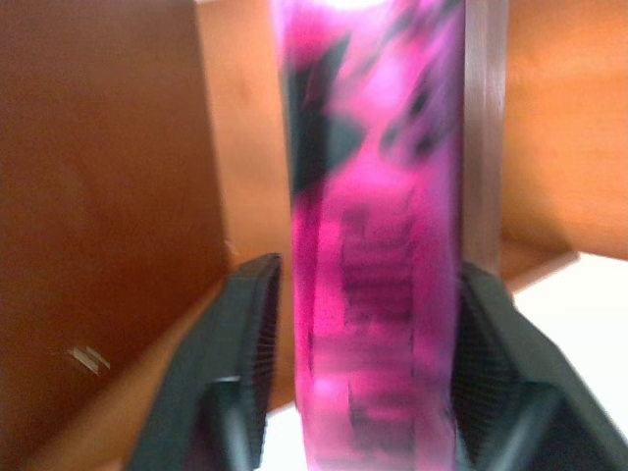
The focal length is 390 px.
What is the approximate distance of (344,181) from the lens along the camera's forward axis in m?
0.070

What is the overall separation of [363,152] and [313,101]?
1.3 centimetres

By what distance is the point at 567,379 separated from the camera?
0.203 ft

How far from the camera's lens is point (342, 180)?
70mm

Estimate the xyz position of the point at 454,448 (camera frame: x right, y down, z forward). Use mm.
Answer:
(29, 43, 78)

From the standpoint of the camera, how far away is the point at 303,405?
0.083 metres

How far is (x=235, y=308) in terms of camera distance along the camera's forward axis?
0.262ft

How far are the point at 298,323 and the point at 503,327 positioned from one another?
1.61 inches

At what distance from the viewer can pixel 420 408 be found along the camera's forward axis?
3.02 inches

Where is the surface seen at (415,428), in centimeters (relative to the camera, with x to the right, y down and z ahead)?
(2.0, 3.9, 7.7)

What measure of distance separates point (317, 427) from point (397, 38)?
0.078 metres

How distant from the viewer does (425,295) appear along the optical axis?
0.238 ft

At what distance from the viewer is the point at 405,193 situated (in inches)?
2.73

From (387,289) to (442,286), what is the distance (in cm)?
1.0

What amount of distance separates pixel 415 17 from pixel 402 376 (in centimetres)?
6.6

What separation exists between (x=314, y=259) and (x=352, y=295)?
1.0 cm

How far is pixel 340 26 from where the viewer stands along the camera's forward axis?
0.065 meters

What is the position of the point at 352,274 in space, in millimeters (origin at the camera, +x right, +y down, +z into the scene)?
(7, 7, 73)
